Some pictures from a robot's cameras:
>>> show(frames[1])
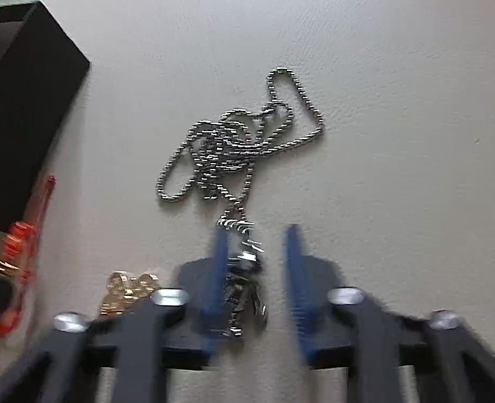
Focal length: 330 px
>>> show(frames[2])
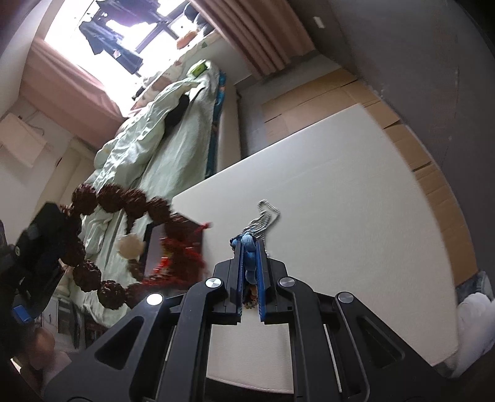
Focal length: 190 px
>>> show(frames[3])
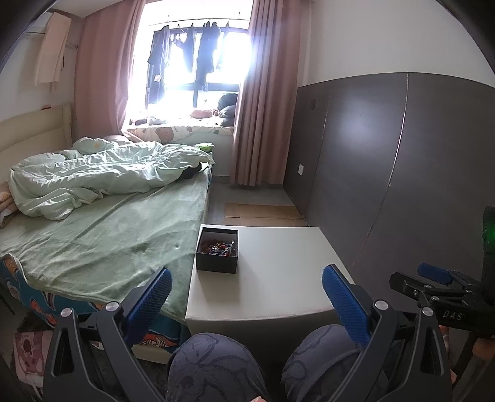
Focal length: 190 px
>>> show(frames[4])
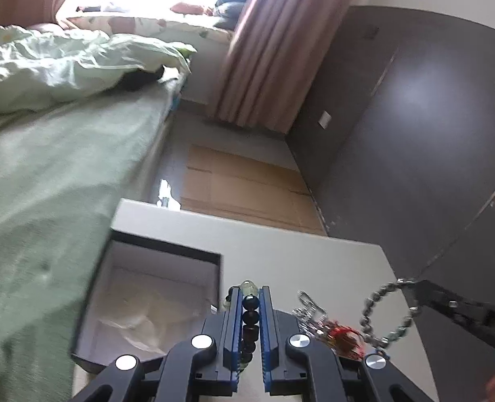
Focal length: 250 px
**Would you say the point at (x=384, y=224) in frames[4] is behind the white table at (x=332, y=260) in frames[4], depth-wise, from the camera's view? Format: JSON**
{"answer": true}

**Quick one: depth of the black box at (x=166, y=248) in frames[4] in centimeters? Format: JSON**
{"answer_cm": 20.5}

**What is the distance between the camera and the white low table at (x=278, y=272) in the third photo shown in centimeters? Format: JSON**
{"answer_cm": 49.4}

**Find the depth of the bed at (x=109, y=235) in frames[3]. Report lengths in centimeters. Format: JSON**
{"answer_cm": 51.4}

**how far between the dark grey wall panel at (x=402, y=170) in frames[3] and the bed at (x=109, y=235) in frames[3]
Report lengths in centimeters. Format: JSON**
{"answer_cm": 115.8}

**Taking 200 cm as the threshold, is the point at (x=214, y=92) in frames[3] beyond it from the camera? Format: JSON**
{"answer": true}

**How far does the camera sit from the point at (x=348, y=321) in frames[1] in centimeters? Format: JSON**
{"answer_cm": 7.6}

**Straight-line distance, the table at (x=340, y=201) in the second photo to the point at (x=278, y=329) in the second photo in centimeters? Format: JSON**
{"answer_cm": 16.4}

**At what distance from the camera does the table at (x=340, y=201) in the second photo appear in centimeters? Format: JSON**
{"answer_cm": 20.6}

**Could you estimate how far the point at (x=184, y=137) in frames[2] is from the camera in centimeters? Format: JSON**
{"answer_cm": 62.2}

